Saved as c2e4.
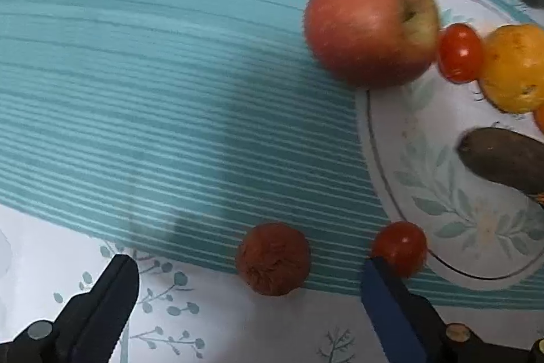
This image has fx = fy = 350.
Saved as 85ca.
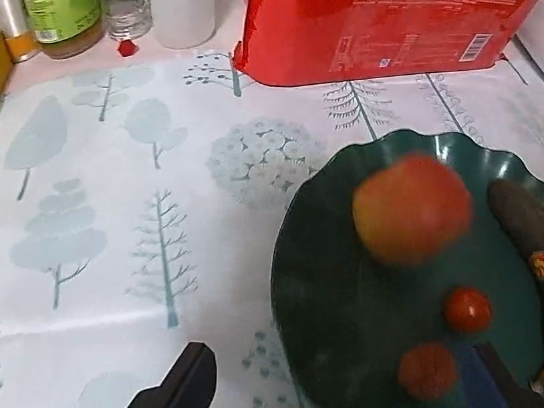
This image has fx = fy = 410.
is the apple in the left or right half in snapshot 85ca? right
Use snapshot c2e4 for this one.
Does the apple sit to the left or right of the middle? right
